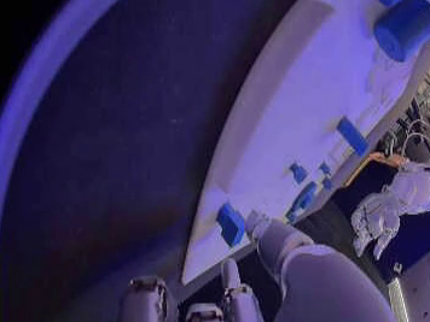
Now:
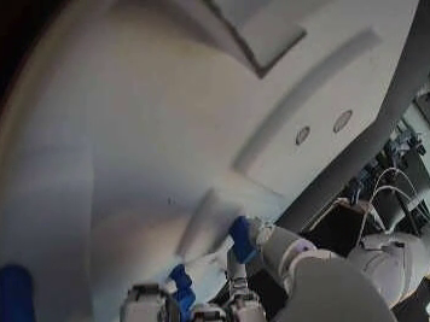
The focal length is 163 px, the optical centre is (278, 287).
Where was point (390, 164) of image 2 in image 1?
[418, 117]
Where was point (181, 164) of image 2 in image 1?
[353, 117]
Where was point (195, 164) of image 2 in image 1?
[354, 118]
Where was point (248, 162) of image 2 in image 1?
[362, 120]
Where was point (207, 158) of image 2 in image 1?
[356, 116]
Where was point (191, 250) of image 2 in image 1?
[337, 151]
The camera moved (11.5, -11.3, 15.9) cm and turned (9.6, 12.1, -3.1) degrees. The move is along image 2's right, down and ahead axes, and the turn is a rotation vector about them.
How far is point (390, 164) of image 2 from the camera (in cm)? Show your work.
In image 1: (418, 117)
Lens distortion: too large to triangulate
Depth ~ 49.1 cm
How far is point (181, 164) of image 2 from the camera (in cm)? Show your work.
In image 1: (353, 117)
Lens distortion: too large to triangulate
Depth ~ 5.5 cm
